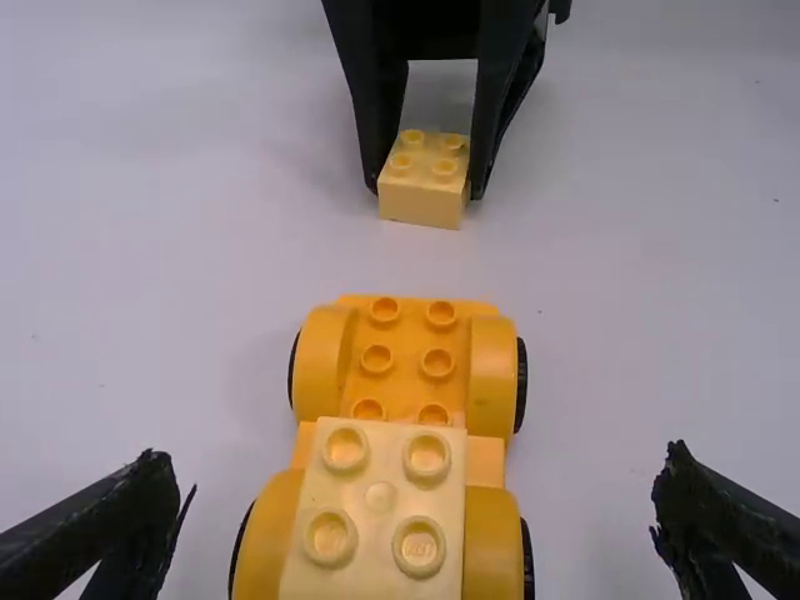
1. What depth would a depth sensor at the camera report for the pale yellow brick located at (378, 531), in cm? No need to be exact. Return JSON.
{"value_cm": 9}
